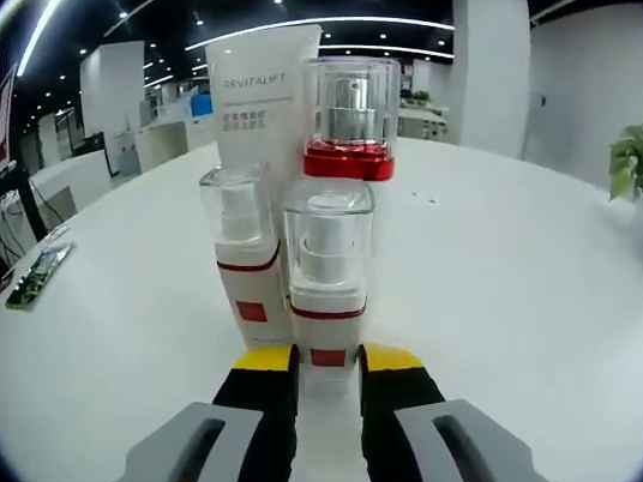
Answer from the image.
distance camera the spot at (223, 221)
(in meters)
0.101 meters
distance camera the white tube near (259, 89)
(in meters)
0.097 meters
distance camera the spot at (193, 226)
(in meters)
0.302 meters
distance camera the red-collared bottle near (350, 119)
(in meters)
0.091 meters
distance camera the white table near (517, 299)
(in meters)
0.180 meters
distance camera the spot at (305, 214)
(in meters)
0.079 meters
